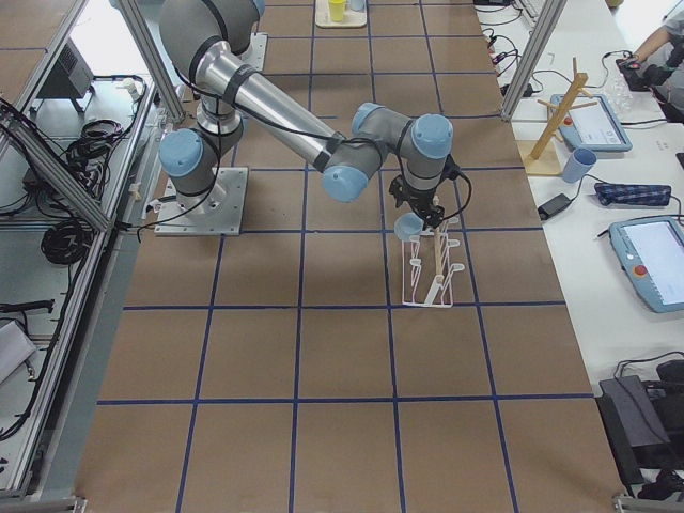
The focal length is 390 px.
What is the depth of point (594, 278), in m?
1.18
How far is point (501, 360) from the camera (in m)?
0.98
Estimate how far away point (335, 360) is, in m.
0.99
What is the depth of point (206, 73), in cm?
68.5
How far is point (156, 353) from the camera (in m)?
1.00
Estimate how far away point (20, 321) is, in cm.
171.0
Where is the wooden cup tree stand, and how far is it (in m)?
(546, 157), 1.400 m
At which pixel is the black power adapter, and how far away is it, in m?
(562, 200), 1.303 m
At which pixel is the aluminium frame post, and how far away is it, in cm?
(548, 20), 110.0 cm
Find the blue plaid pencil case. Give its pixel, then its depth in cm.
(610, 195), 130.2 cm
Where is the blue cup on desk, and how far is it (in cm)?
(580, 160), 129.6 cm
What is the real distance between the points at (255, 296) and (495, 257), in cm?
68.6
